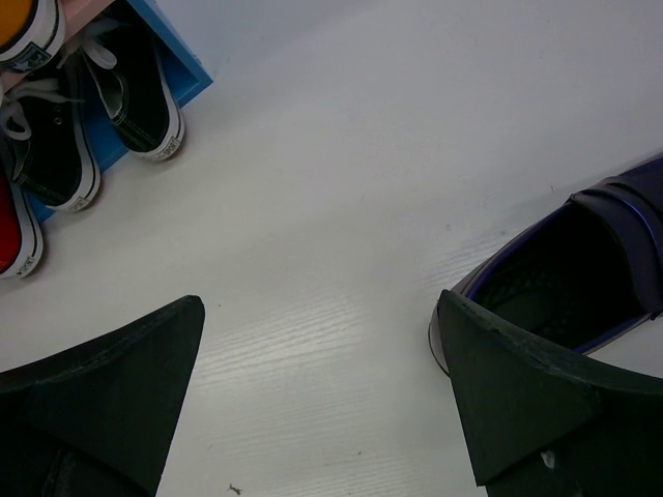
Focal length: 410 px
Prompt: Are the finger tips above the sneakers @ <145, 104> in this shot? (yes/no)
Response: no

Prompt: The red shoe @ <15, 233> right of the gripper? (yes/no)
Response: no

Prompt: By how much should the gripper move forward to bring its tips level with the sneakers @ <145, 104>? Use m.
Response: ~0.286 metres

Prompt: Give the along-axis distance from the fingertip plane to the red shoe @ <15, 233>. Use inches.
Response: ~8.1 inches

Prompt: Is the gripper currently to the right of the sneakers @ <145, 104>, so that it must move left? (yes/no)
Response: yes

